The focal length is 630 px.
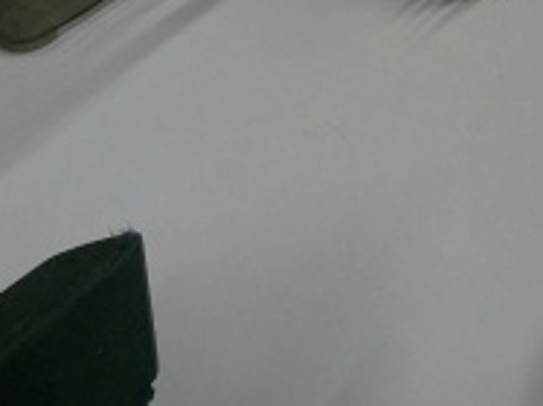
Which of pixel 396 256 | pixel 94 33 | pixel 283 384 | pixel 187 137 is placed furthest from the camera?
pixel 94 33

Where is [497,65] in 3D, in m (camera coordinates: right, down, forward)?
(0.080, -0.049, 0.215)

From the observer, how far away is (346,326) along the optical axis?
153 millimetres

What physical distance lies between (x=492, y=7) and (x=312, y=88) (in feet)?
0.29

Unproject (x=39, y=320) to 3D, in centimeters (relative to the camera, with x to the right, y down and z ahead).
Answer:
(-2.3, 1.2, 7.1)

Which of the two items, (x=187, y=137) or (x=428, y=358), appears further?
(x=187, y=137)

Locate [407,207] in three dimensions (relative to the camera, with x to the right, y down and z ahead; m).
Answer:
(0.039, 0.001, 0.176)

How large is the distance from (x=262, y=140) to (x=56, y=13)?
8.5 centimetres

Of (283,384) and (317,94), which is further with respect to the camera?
(317,94)

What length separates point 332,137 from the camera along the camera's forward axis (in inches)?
7.67

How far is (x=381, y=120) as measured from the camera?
199mm

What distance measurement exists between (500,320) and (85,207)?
114 mm

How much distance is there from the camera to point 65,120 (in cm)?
20.5

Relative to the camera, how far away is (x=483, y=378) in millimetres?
141

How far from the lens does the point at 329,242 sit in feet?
0.56

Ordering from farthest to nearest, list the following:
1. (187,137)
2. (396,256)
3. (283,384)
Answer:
(187,137) > (396,256) > (283,384)

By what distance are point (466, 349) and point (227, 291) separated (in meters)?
0.06

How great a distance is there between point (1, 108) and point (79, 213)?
0.168 feet

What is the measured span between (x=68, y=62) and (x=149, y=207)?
71mm

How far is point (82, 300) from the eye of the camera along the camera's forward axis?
0.08 meters

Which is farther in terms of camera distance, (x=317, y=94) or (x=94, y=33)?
(x=94, y=33)

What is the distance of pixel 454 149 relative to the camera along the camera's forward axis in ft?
0.62

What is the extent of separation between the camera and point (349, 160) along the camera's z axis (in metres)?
0.19
